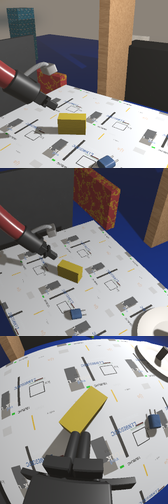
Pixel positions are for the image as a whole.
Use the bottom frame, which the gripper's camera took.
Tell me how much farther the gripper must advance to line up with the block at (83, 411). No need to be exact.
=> That'd be 3 inches.
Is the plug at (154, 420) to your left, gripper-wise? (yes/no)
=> no
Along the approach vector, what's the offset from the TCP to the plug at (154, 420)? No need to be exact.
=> 5 inches in the pointing direction.
